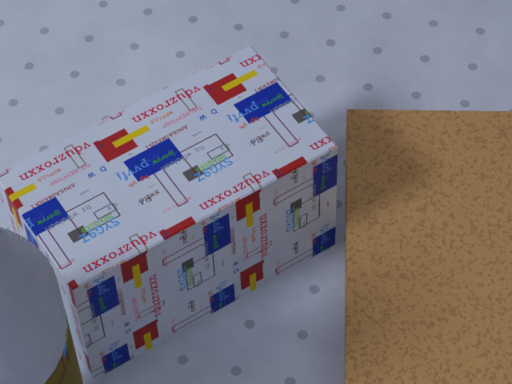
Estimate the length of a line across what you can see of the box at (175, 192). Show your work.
True span ≈ 10.2 cm
Endpoints: (129, 106), (234, 301)
Apparent span = √((234 - 129)² + (301 - 106)²) = 221 px
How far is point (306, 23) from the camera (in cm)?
79.8
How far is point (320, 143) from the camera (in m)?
0.66
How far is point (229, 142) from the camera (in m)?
0.66
